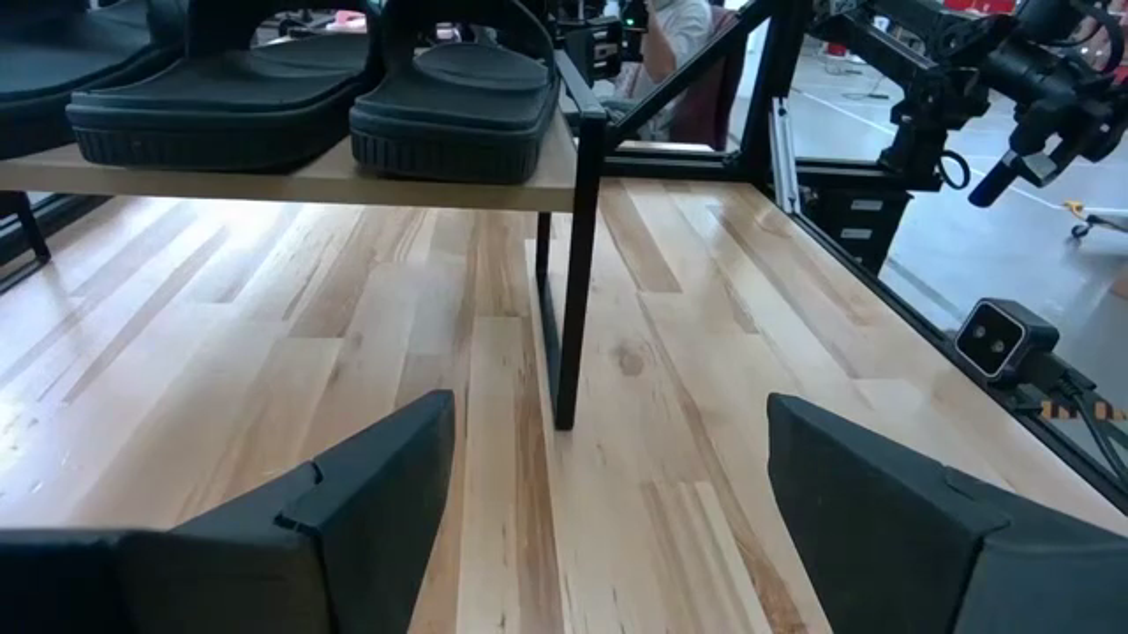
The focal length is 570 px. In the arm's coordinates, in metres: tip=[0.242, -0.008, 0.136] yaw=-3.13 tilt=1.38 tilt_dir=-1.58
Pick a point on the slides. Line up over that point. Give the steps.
Slides: pixel (450, 110)
Going straight down, the gripper lands: below the image
Gap right in the image ≈ -0.059 m
Gap up in the image ≈ 0.159 m
Image right, in the arm's axes = (cos(yaw), sin(yaw)) = (cos(-3.13), sin(-3.13)) = (-1.000, -0.012)
Image up, in the arm's axes = (-sin(yaw), cos(yaw)) = (0.012, -1.000)
Move = gap right × image right + gap up × image up = -0.059 × (-1.000, -0.012) + 0.159 × (0.012, -1.000) = (0.061, -0.158) m
Goal = tip + move = (0.242, -0.008) + (0.061, -0.158) = (0.303, -0.166) m
Distance to move = √(0.061² + (-0.158)²) = 0.169 m
Lined up before the move (within 0.02 m)? 0.169 ≥ 0.02, so no
